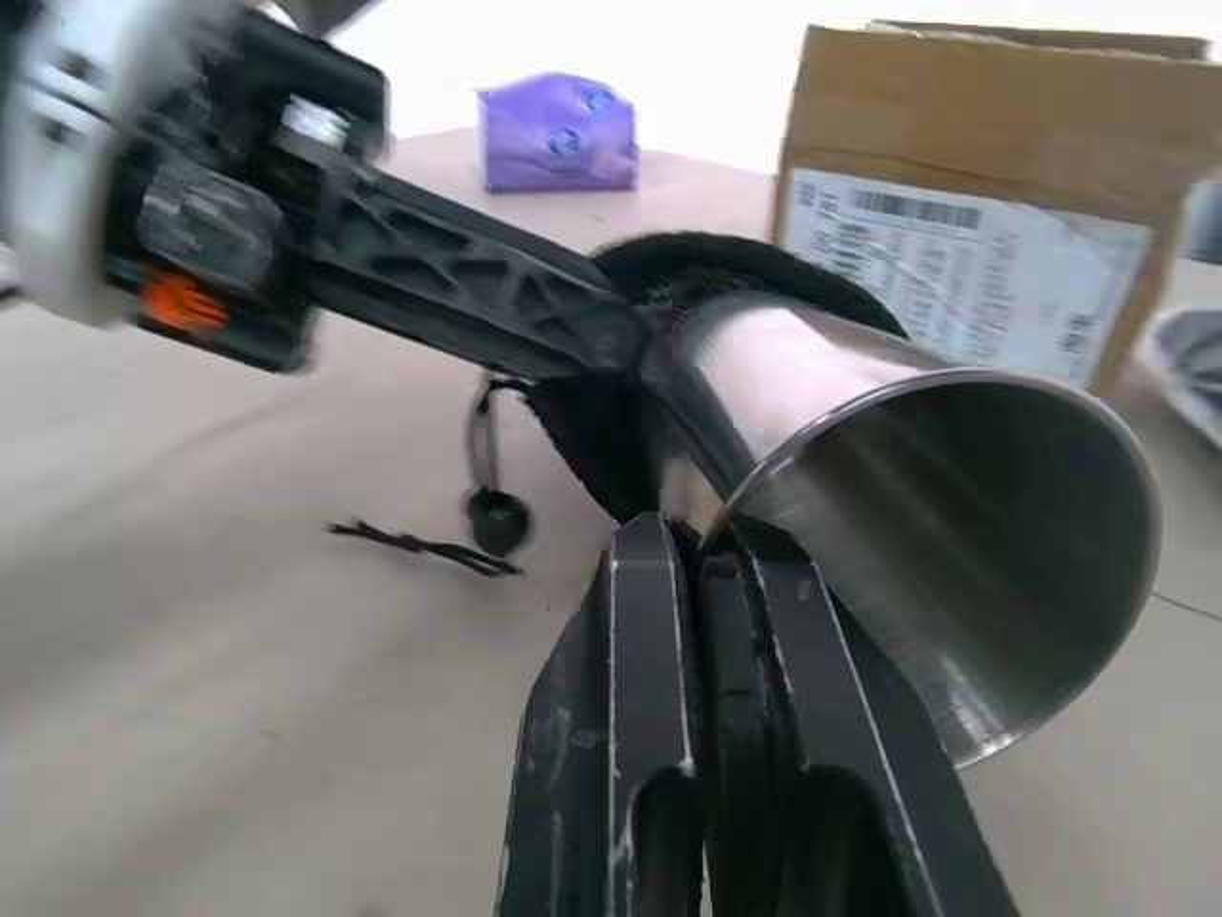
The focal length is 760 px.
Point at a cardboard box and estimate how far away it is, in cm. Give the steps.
Pixel: (991, 170)
Edges: (784, 145), (1181, 225)
Span in pixels = √((1181 − 784)² + (225 − 145)²) = 405 px
Real span ≈ 13.2 cm
Distance from the camera = focal length × real span ÷ span in pixels = 760 × 13.2 ÷ 405 = 24.8 cm
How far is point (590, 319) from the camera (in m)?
0.137
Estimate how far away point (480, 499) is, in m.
0.214
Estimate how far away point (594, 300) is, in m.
0.138
